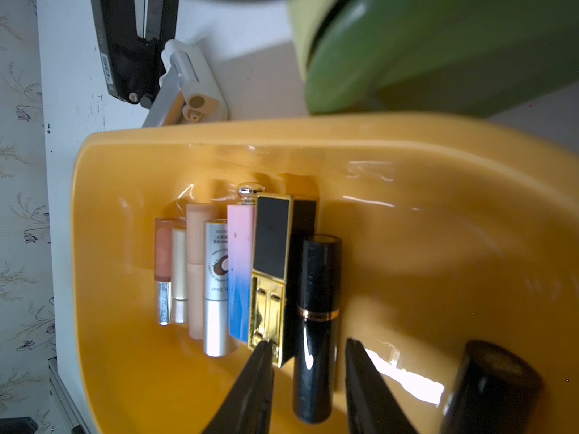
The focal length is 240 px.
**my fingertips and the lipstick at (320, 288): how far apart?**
2.4 centimeters

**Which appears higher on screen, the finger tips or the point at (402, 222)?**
the point at (402, 222)

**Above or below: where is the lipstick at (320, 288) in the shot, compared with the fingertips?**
above

